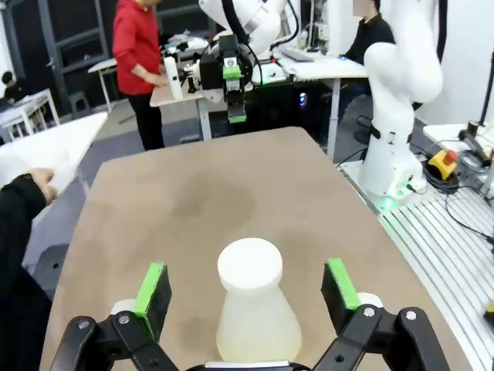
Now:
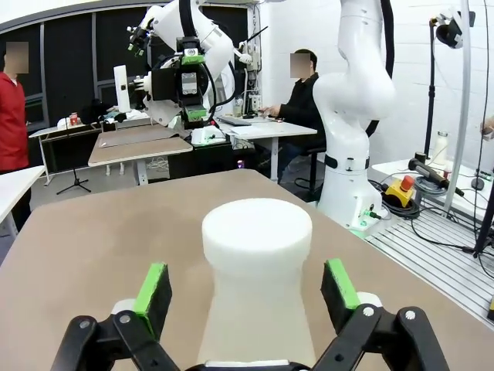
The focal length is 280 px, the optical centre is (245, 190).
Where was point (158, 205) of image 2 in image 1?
[211, 167]
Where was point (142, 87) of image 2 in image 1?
[191, 75]
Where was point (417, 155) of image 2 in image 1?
[469, 124]
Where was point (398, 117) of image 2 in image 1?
[464, 68]
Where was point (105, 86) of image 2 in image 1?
[166, 16]
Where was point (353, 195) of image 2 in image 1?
[392, 167]
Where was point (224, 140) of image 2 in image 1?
[284, 78]
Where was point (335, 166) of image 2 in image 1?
[378, 137]
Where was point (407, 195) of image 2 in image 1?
[449, 168]
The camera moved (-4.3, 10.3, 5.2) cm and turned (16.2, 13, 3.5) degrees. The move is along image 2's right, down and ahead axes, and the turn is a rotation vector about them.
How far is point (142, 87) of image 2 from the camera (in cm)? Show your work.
Match in image 1: (191, 75)
Lens distortion: too large to triangulate
Depth by eye ≈ 40.8 cm
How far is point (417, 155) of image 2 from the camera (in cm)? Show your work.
Match in image 1: (469, 124)
Lens distortion: too large to triangulate
Depth by eye ≈ 101.3 cm
